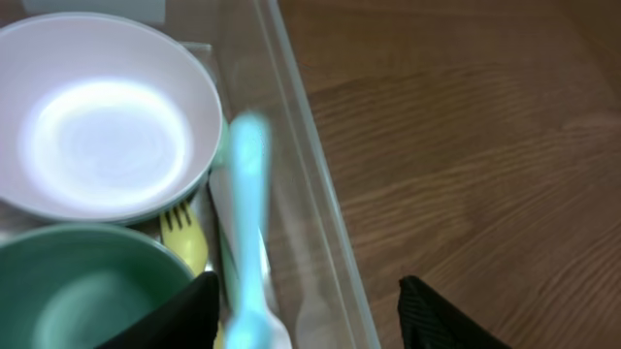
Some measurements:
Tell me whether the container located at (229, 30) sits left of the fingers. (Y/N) Y
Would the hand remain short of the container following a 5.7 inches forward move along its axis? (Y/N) Y
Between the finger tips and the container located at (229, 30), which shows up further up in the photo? the container located at (229, 30)
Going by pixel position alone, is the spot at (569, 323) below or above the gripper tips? below
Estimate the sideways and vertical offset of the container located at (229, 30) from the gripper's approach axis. left 2.5 inches / up 2.6 inches
